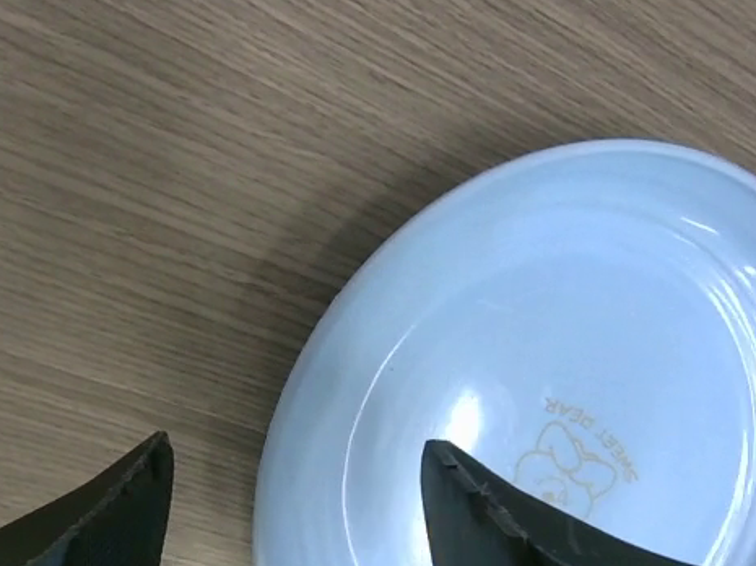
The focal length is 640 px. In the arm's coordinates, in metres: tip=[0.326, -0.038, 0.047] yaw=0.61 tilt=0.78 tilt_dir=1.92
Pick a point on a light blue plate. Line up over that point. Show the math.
Light blue plate: pixel (605, 314)
Spot straight below the gripper: (282, 432)
Error right in the image ≈ 0.102 m
Error up in the image ≈ 0.030 m
Image right, in the arm's axes = (cos(yaw), sin(yaw)) = (cos(0.61), sin(0.61)) = (0.820, 0.573)
Image up, in the arm's axes = (-sin(yaw), cos(yaw)) = (-0.573, 0.820)
Move = error right × image right + error up × image up = 0.102 × (0.820, 0.573) + 0.030 × (-0.573, 0.820) = (0.066, 0.083) m
New position = tip + move = (0.326, -0.038) + (0.066, 0.083) = (0.392, 0.045) m
Distance to move = √(0.066² + 0.083²) = 0.106 m
Lined up before moving (within 0.02 m)? 0.106 ≥ 0.02, so no
